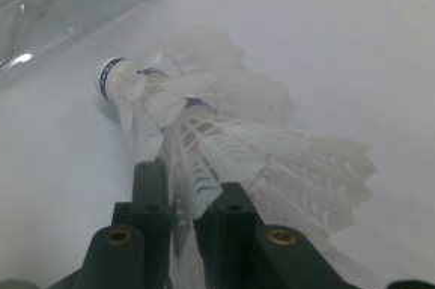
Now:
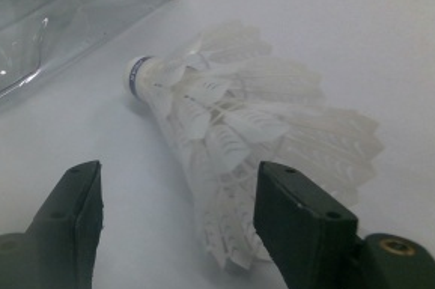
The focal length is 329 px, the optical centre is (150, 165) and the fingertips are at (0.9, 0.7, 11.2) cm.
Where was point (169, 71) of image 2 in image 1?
[131, 83]
